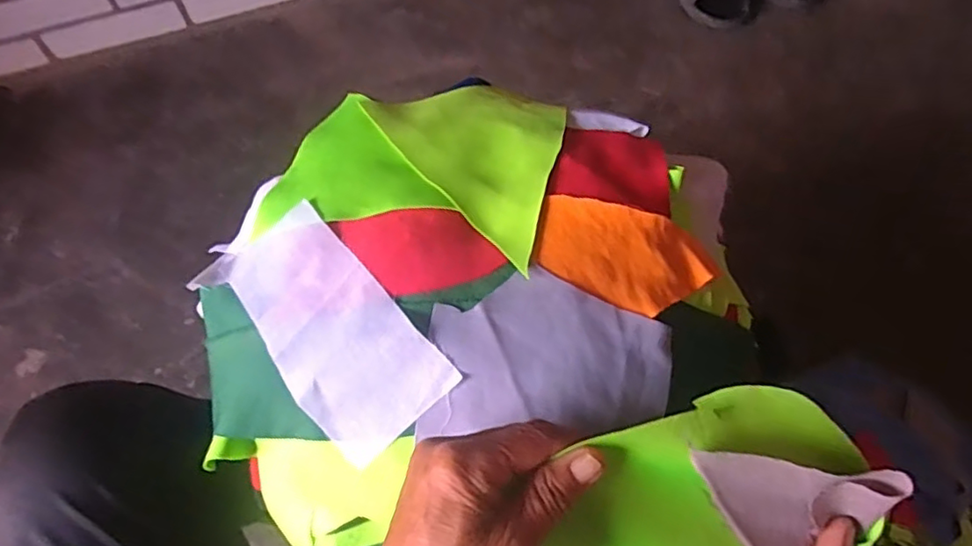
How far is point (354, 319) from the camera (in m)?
0.37
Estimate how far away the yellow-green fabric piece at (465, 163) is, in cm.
44.0
